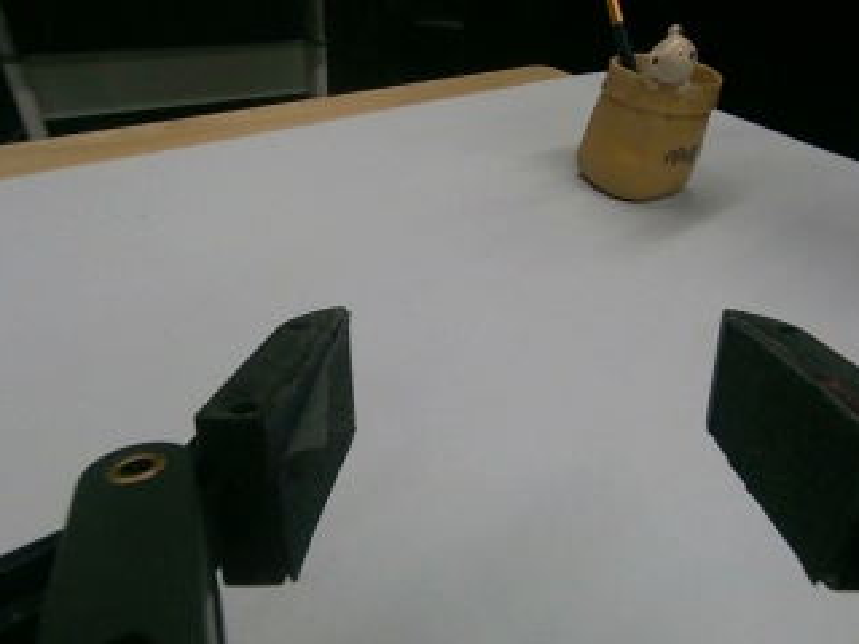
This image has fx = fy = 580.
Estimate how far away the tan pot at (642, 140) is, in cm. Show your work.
True size ~ 7.3 cm
Edge pixels: (594, 109), (701, 144)
Size in the image = sqrt((701 - 594)**2 + (144 - 109)**2) = 113 px
Distance from the camera = focal length * true size / size in the image = 580 * 7.3 / 113 = 37.5 cm
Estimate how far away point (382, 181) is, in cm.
37.6
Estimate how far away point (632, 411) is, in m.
0.238
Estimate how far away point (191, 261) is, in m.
0.281
